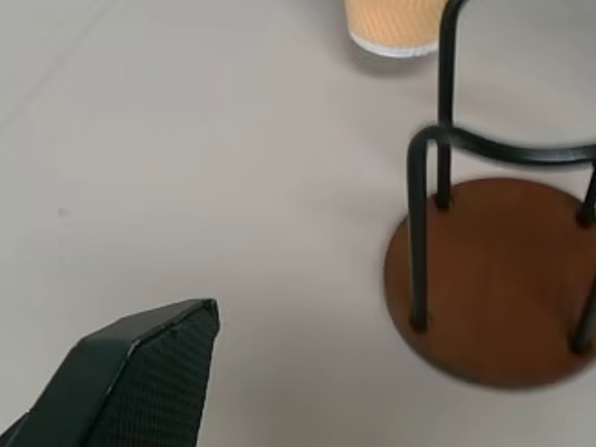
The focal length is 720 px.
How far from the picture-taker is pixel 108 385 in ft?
0.235

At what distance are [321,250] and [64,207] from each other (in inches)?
4.95

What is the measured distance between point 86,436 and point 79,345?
1.7 cm

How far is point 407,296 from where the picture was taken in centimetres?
29.9

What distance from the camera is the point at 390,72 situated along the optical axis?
0.381 m

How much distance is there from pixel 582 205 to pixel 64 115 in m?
0.262

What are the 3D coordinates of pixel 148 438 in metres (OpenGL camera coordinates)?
(-0.016, -0.023, -0.077)

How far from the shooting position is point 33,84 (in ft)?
1.331

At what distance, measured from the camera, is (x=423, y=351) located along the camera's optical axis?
28.4 cm

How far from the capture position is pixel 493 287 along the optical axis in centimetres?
29.7

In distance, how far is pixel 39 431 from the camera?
6.7cm

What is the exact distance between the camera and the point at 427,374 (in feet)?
0.923

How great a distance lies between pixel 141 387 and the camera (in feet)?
0.253

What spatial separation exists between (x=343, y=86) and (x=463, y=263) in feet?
0.408

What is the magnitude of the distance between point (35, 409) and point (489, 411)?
22.8cm

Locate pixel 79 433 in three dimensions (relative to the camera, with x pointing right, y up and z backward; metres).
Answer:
(-0.020, -0.019, -0.066)

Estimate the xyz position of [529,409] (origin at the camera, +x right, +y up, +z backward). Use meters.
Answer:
(0.090, -0.072, -0.267)
